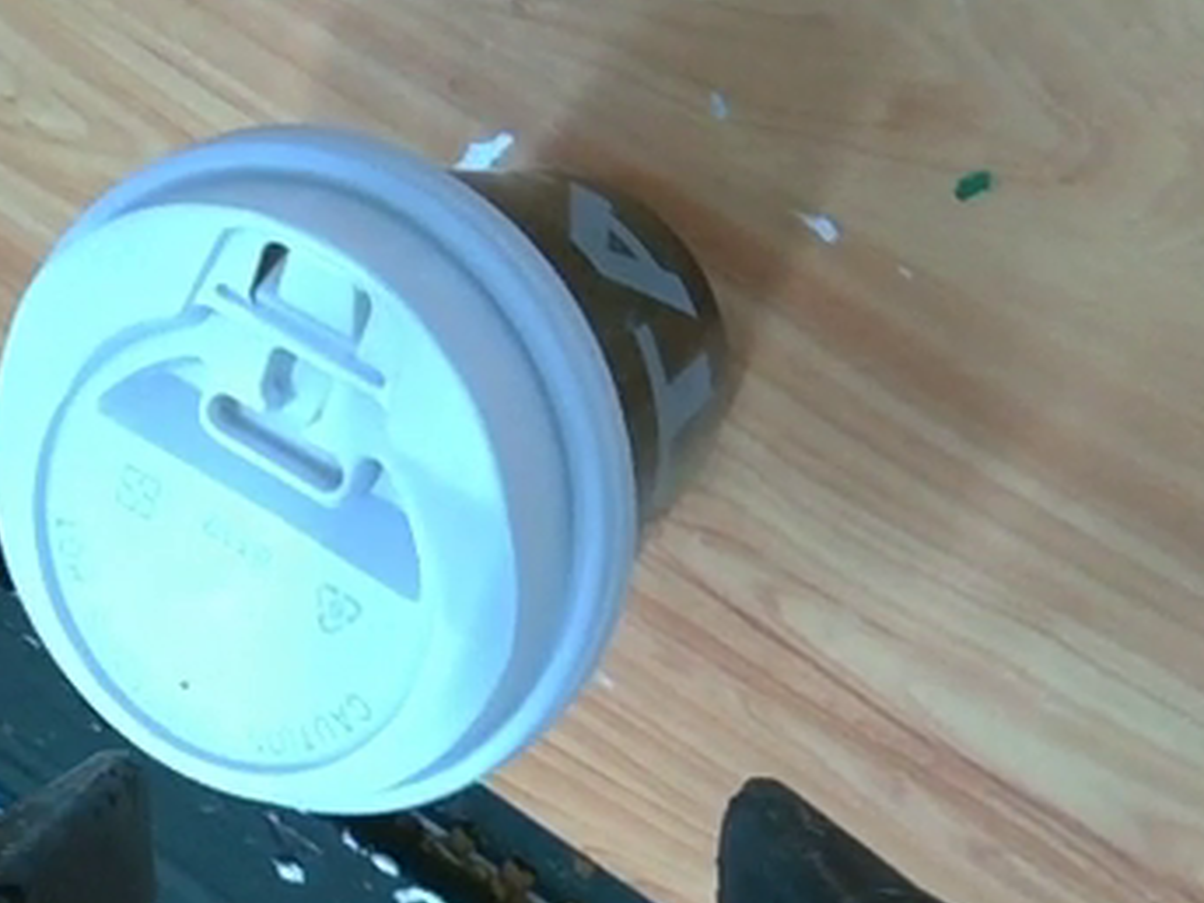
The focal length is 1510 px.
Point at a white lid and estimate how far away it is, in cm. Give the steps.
Location: (306, 411)
Edges: (195, 152), (425, 798)
Size in pixels = sqrt((425 - 195)**2 + (798 - 152)**2) = 686 px
Real size ~ 8.5 cm
Depth = focal length * real size / size in pixels = 1510 * 8.5 / 686 = 18.7 cm
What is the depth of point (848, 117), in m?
0.241
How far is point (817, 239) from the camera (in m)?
0.250
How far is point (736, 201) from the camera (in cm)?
25.4
